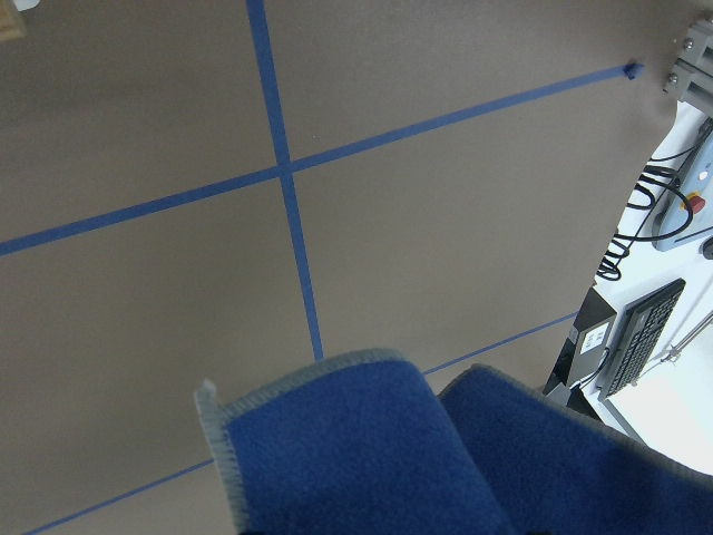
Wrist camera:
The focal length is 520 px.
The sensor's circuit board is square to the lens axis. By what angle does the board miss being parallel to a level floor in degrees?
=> 51
